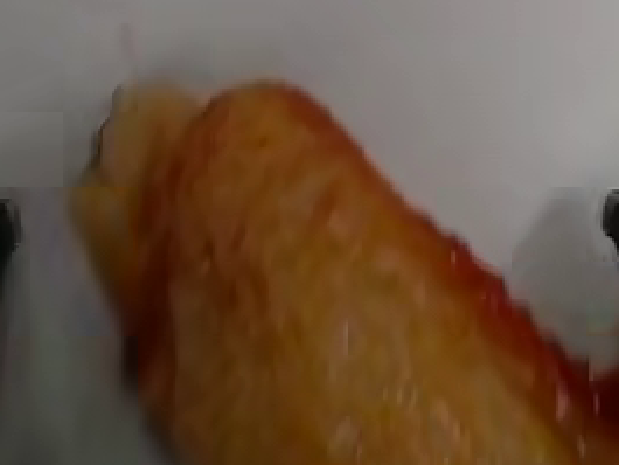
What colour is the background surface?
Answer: Pale grey
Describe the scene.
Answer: A shiny, orange-brown item that looks like a piece of cooked chicken fills much of the view, with redder edges and a paler tip. It sits against a plain, pale grey surface. Small dark parts, probably the gripper's, show at the left and right edges, and the image is rather blurry.
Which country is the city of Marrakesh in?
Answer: Morocco
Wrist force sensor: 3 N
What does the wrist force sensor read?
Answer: The wrist force sensor reads 3 N.
the depth at pixel (150, 87)? No need to be exact. Tell me briefly.
Answer: Maybe 4 inches.
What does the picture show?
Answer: It shows a blurry close-up of what looks like a glossy chicken wing, real or toy, against a plain grey surface.
quick q: the orange toy chicken wing located at (346, 396) under 1 inch from the cam?
Answer: No
